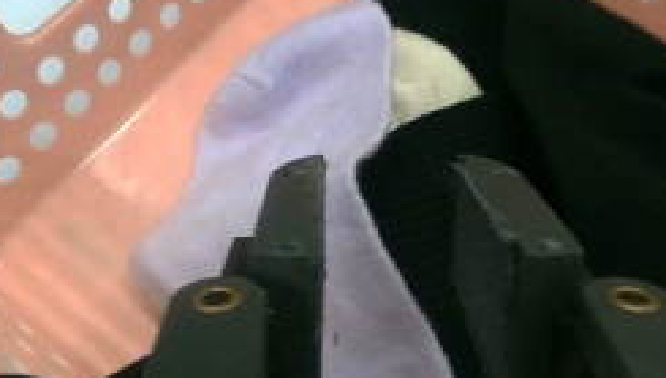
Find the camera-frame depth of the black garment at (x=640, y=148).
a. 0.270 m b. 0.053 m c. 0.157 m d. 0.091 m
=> c
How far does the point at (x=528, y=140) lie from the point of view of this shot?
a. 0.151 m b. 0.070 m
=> a
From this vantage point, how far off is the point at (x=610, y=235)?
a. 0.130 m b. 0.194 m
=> a
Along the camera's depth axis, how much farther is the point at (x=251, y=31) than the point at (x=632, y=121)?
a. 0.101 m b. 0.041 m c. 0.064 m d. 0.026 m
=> c
